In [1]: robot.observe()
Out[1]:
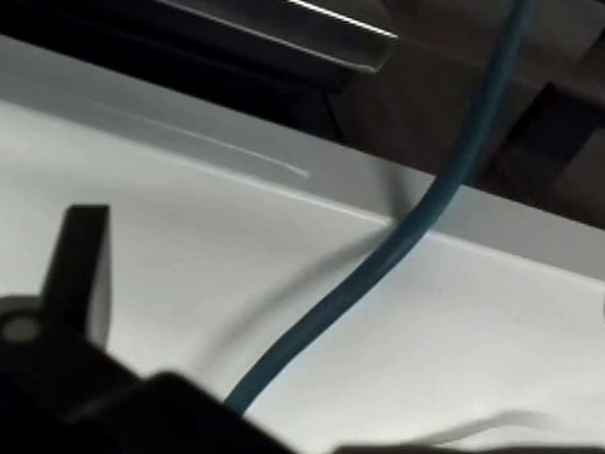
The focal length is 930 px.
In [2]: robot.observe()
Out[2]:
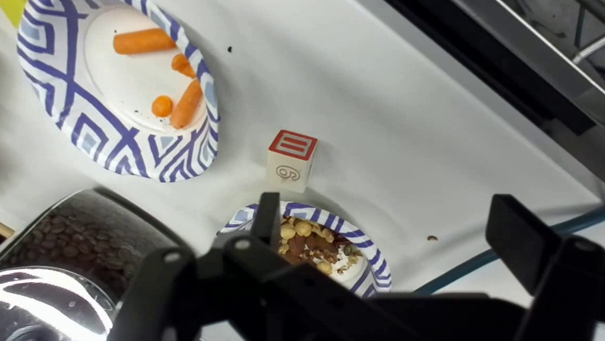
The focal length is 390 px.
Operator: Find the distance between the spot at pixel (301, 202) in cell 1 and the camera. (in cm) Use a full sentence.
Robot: From where the picture was taken, the spot at pixel (301, 202) in cell 1 is about 31.8 centimeters away.
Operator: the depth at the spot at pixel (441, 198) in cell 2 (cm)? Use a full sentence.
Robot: The range from the camera to the spot at pixel (441, 198) in cell 2 is 28.7 centimeters.
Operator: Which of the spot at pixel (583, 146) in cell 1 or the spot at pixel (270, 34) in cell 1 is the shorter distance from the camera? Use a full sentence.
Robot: Checking the spot at pixel (583, 146) in cell 1 against the spot at pixel (270, 34) in cell 1, the one with less depth is the spot at pixel (270, 34) in cell 1.
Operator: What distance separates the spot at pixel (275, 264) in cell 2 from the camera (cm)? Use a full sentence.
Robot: From the lens, the spot at pixel (275, 264) in cell 2 is about 10.6 centimeters away.
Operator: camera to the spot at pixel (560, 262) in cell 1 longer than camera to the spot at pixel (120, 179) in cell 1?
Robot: yes
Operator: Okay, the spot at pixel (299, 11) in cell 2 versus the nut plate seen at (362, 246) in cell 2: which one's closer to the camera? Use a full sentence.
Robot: Out of the spot at pixel (299, 11) in cell 2 and the nut plate seen at (362, 246) in cell 2, closest to the camera is the spot at pixel (299, 11) in cell 2.
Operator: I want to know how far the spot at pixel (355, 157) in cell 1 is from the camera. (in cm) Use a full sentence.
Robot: The spot at pixel (355, 157) in cell 1 is at a depth of 34.3 centimeters.
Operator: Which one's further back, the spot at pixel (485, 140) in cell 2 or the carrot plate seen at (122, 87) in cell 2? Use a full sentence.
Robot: Seen from the camera, of the spot at pixel (485, 140) in cell 2 and the carrot plate seen at (122, 87) in cell 2 the further one is the carrot plate seen at (122, 87) in cell 2.
